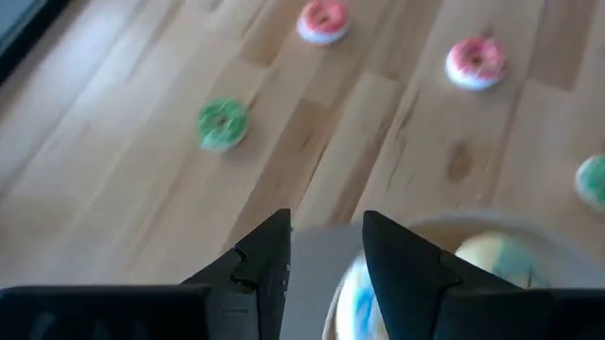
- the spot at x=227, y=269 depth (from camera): 2.5 inches
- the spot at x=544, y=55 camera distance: 11.0 inches
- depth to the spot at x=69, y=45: 13.7 inches
